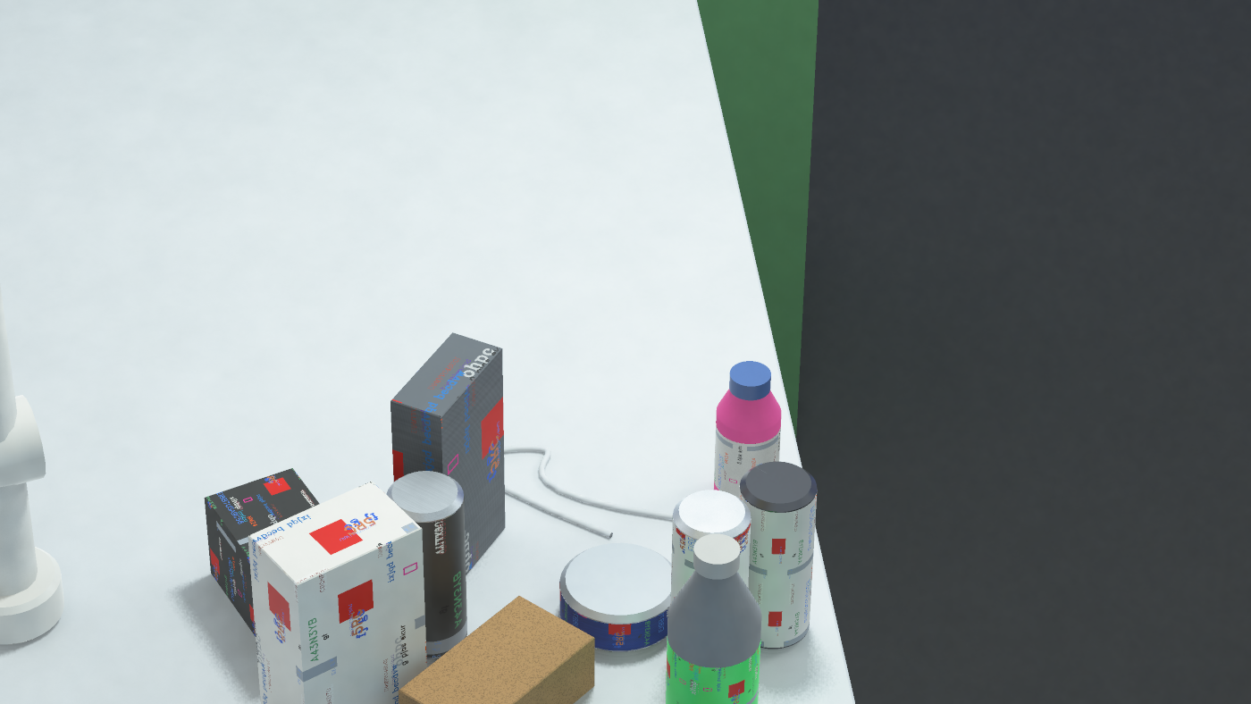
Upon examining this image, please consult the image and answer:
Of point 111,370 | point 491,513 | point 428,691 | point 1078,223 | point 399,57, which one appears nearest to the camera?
point 428,691

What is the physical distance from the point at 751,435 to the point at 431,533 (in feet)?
0.916

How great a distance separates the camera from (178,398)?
260.7 cm

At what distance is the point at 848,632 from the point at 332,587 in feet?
4.882

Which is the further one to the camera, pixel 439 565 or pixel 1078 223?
pixel 1078 223

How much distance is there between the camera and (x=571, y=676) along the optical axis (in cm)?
232.3

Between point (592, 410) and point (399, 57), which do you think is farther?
point (399, 57)

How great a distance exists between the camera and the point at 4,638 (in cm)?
237.5

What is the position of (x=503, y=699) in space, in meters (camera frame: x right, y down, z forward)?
(-0.082, 0.233, 2.278)

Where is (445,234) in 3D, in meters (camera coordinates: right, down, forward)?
(-0.148, -0.096, 2.781)

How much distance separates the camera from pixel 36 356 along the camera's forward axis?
2.647 meters

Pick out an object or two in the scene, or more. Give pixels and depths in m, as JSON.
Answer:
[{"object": "bottle", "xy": [714, 631], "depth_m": 2.195}]

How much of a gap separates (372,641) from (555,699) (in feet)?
0.453

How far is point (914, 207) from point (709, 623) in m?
2.123

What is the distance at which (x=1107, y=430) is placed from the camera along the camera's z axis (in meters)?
3.914

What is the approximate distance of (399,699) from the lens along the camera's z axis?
2.288m

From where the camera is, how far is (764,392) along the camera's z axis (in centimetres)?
244.8

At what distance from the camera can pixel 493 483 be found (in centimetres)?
244.4
